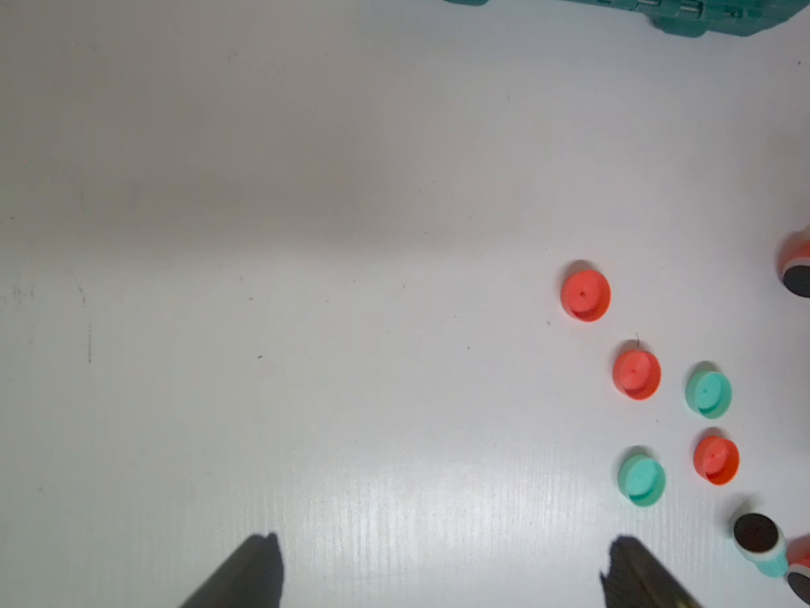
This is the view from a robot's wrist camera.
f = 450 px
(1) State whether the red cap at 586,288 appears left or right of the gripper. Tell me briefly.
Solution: Measured against the claw, the red cap at 586,288 lies right.
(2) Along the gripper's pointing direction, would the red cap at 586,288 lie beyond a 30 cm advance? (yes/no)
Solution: No
